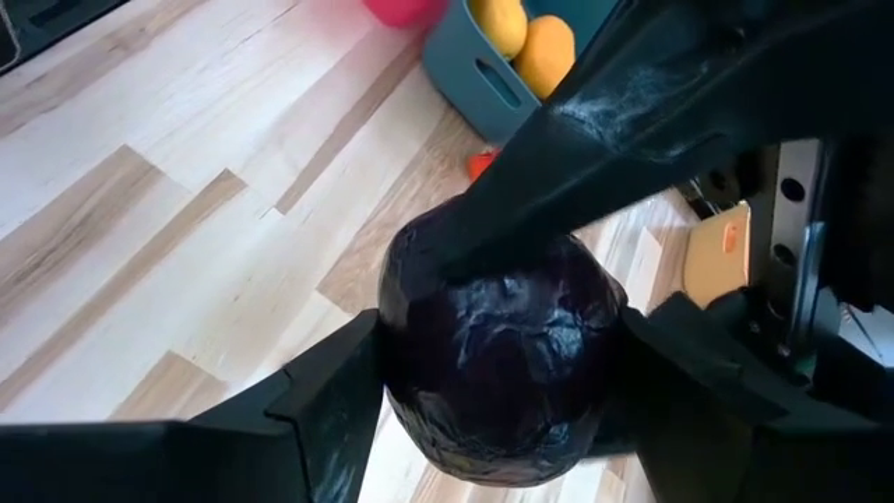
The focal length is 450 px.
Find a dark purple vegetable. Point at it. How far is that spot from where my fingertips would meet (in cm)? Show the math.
Where the fingertips would meet: at (495, 331), depth ≈ 10.9 cm
Dark purple vegetable: at (500, 341), depth ≈ 8.5 cm
Ahead = object depth - fingertip depth = 8.5 - 10.9 = -2.4 cm
Right of the fingertips ≈ -0.1 cm
Down from the fingertips ≈ -0.2 cm
Total distance = √(ahead² + right² + down²) = √((-2.4)² + (-0.1)² + (-0.2)²) = 2.4 cm
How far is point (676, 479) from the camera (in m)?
0.08
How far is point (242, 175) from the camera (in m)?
0.28
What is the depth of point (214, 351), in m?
0.25
